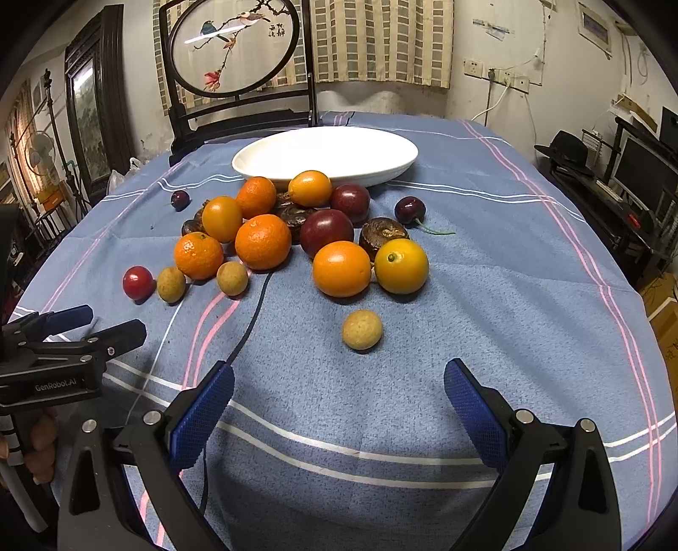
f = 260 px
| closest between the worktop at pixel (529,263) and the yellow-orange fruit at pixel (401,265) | yellow-orange fruit |
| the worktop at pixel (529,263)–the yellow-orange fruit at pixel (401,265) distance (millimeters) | 142 |
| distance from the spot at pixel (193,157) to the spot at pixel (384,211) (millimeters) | 469 |
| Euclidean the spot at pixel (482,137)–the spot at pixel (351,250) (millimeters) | 538 |
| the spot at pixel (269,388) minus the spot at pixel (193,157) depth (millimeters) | -319 |
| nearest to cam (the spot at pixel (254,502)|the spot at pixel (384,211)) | spot at pixel (254,502) |
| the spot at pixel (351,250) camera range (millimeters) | 163 |
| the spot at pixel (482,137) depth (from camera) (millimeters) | 460 |
